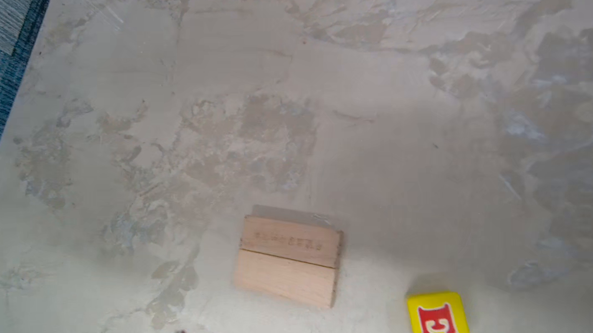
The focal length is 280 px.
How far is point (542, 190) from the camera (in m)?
0.17
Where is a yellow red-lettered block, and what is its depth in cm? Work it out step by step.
Pixel: (441, 321)
Edge pixels: (412, 328), (466, 317)
Size in the image = √((466 - 412)² + (328 - 317)²) = 55 px
Actual size ≈ 3.0 cm
Distance = focal length × actual size / size in the image = 280 × 3.0 / 55 = 15.3 cm
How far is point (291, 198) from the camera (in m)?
0.23
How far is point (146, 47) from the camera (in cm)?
31.9
